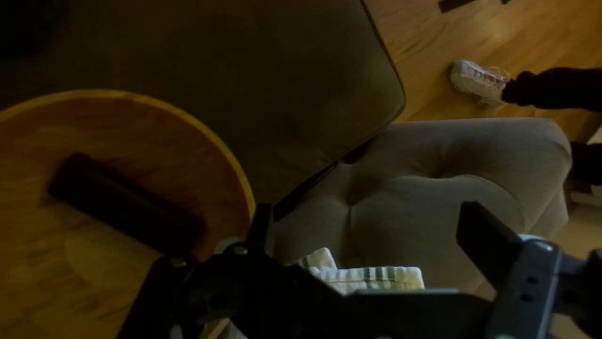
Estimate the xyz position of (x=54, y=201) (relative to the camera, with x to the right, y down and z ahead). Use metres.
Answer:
(-0.280, 0.034, 0.389)

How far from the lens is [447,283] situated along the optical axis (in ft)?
1.090

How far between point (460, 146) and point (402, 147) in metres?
0.090

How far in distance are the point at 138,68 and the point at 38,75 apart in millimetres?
101

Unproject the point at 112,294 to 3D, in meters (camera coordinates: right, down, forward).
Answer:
(-0.224, 0.144, 0.404)

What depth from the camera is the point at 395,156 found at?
514mm

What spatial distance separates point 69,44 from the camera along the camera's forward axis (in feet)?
1.269

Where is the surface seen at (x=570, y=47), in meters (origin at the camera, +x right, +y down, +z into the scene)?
(1.257, -0.584, 1.626)

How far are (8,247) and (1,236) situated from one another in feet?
0.046

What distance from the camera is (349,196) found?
50.5cm

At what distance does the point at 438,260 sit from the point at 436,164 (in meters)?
0.155

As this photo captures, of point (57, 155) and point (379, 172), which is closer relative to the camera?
point (57, 155)

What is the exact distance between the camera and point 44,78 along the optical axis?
1.253 ft

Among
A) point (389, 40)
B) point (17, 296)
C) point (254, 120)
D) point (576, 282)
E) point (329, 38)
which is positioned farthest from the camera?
point (389, 40)

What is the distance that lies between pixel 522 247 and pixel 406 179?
0.334 meters

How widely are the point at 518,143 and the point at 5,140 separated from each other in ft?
1.763

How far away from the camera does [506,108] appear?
1.453m

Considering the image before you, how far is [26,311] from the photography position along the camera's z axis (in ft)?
1.133

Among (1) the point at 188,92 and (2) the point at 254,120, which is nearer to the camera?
(1) the point at 188,92

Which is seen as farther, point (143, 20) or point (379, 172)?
point (379, 172)

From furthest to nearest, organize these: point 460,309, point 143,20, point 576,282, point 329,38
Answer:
1. point 329,38
2. point 143,20
3. point 576,282
4. point 460,309

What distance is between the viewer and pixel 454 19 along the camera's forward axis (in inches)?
51.27

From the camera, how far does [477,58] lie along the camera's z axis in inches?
54.36
